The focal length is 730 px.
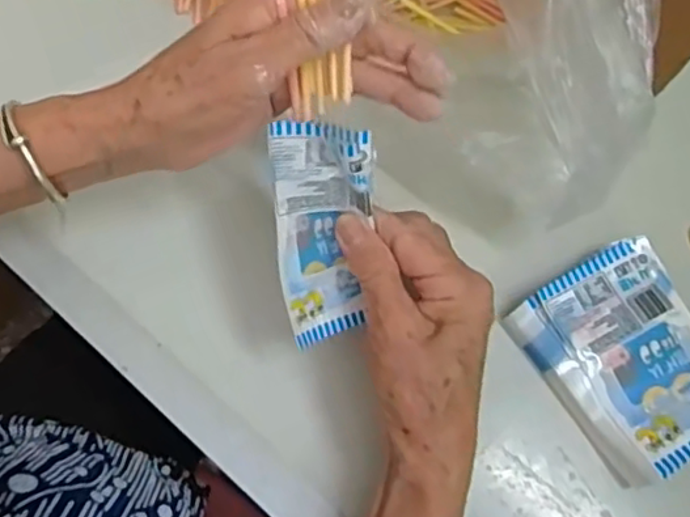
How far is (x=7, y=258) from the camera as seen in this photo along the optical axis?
1.300 ft

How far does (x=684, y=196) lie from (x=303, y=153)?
246mm

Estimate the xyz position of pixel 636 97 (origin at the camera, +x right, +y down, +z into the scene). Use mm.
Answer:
(118, -67, 303)

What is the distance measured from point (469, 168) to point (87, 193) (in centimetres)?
21.9

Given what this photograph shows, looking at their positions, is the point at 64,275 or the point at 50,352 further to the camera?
the point at 50,352

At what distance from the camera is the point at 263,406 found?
392 millimetres

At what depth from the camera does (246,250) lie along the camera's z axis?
425mm

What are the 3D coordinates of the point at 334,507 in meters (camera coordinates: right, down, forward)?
(-0.007, 0.123, 0.376)

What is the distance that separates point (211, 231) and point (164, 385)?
0.304ft

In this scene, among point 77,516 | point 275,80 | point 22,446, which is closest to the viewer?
point 275,80

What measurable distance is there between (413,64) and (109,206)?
8.10 inches

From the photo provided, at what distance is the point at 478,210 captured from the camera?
42.3 cm

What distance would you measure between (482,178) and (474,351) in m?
0.114

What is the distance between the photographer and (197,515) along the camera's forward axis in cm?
46.8

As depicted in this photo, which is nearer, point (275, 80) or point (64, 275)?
point (275, 80)

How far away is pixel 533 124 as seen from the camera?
39.9 centimetres

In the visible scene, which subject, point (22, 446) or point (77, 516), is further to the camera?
point (22, 446)

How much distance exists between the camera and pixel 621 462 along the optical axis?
0.388 metres

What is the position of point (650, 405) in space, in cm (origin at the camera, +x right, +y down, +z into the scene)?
(15.2, 7.3, 38.7)

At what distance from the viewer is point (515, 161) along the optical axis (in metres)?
0.396

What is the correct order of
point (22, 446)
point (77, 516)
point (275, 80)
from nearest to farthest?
1. point (275, 80)
2. point (77, 516)
3. point (22, 446)

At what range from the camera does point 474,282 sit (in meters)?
0.331

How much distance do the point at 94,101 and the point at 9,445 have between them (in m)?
0.245
